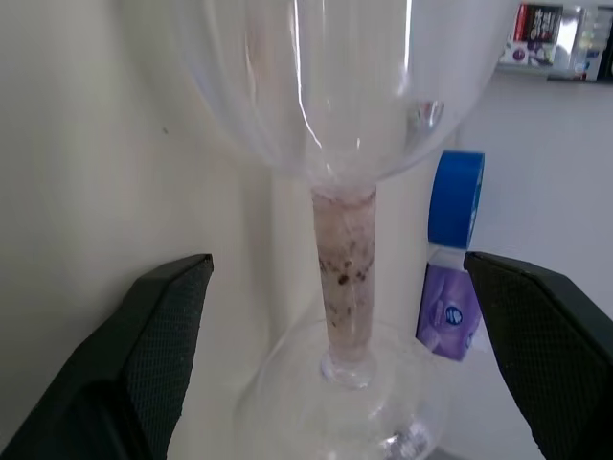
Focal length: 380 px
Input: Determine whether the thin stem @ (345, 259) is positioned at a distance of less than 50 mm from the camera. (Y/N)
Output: N
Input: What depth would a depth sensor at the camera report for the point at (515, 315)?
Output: 78 mm
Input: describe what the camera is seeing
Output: A clear rounded object with a narrow middle sits between two black gripper fingers, with a few colourful items on a pale surface to the right.
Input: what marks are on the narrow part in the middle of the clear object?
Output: It has small dark specks scattered over a pale pinkish section.
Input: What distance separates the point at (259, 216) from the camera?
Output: 136 mm
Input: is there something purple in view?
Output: Yes, on the right side.
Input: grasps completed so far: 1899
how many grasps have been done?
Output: 1899 grasps
